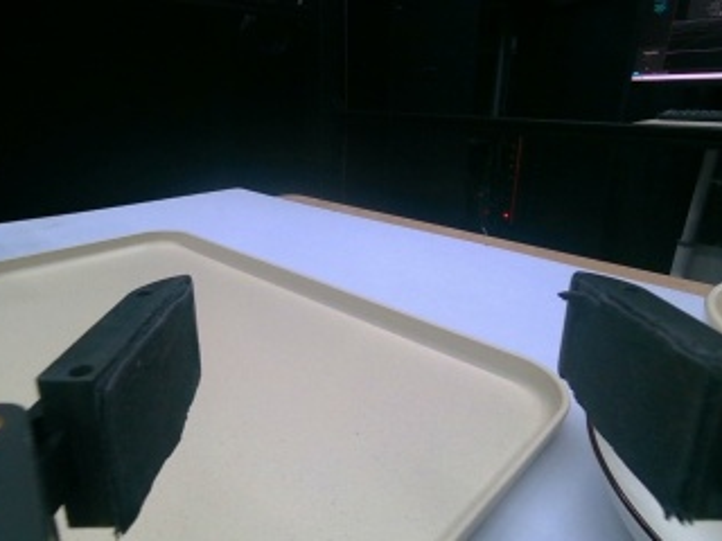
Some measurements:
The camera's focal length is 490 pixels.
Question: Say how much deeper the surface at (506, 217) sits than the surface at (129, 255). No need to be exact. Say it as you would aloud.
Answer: one hundred fifty-eight centimetres

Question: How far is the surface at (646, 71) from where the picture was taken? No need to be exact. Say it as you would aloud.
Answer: one hundred forty-four centimetres

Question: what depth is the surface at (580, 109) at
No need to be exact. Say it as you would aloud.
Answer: one hundred fifty-eight centimetres

